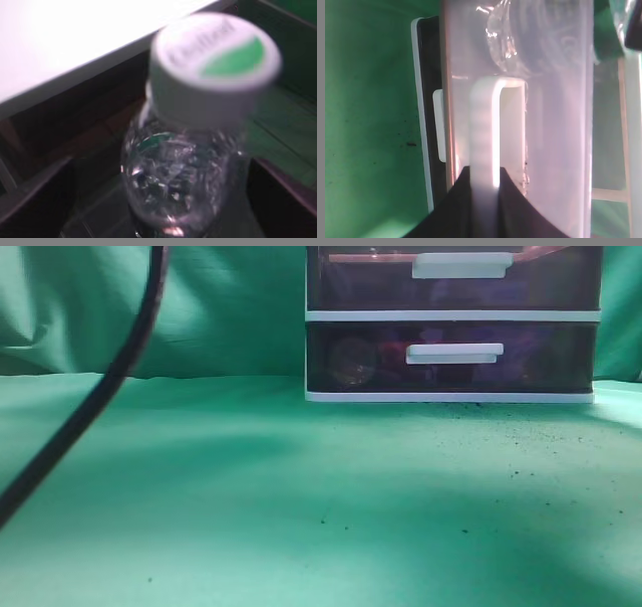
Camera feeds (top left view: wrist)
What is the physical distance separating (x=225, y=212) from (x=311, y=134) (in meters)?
0.242

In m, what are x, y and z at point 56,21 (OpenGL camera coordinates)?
(-0.111, 0.097, -0.267)

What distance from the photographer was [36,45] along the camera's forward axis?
238mm

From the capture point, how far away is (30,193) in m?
0.084

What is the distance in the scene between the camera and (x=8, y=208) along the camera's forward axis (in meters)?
0.074

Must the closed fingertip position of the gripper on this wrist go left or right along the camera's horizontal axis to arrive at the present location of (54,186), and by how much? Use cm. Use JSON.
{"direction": "left", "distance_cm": 4.4}

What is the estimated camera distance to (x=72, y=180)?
0.384ft

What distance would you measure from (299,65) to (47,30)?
48.0 cm

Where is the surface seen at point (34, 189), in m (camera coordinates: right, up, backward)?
(-0.043, -0.027, -0.086)

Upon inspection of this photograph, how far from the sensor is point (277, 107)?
1.756ft

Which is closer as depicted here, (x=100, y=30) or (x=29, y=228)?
(x=29, y=228)

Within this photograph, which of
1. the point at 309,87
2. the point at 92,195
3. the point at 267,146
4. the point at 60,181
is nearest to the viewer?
the point at 60,181

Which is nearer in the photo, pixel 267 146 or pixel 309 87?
pixel 267 146

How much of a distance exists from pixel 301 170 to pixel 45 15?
46.3cm

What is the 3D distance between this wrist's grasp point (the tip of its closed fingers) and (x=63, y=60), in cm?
15.6

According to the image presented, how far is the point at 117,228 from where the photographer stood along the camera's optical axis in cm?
39.7

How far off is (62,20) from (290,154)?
0.436m

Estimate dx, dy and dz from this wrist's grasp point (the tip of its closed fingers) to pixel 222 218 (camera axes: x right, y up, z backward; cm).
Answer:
(9.8, -13.8, -26.5)

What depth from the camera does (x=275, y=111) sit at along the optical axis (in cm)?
52.7

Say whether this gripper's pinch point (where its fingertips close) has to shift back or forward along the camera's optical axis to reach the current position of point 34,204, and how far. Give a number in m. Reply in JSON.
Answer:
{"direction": "back", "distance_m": 0.035}

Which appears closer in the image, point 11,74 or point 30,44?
point 11,74

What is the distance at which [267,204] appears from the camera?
0.334 ft

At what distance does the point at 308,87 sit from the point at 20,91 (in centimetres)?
54.3

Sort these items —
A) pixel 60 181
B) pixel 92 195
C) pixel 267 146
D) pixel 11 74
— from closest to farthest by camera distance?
pixel 60 181 < pixel 11 74 < pixel 92 195 < pixel 267 146

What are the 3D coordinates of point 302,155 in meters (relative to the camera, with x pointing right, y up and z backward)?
(0.265, -0.083, -0.453)

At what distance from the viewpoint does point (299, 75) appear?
0.522m

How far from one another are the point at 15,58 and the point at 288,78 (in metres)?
0.526
